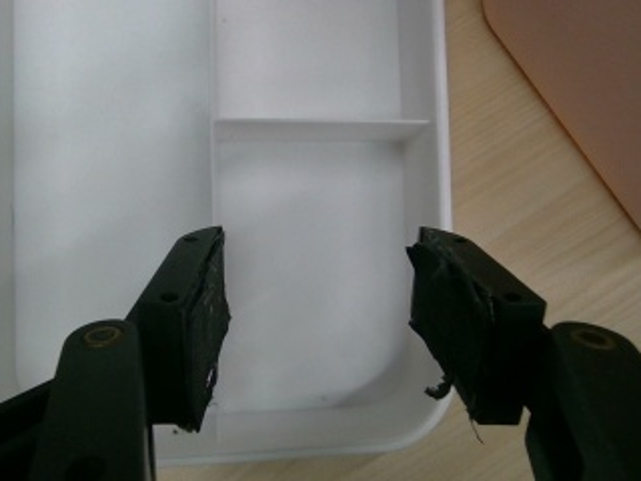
**Looking at this photo, what's the depth of the spot at pixel column 55, row 167 (millimeters)?**
That's 153 mm.

**What distance separates the spot at pixel column 453, row 149 from the camera (millimeters)?**
The spot at pixel column 453, row 149 sits about 182 mm away.

**Which object, the spot at pixel column 199, row 167 or the spot at pixel column 503, row 291, has more distance to the camera?**
I think the spot at pixel column 199, row 167.

**Camera distance of the spot at pixel column 439, row 403 (millimeters)?**
150 mm.

**How much distance lies between the spot at pixel column 503, row 291 and the spot at pixel column 209, row 103, point to point (millimeters)?**
Looks like 129 mm.

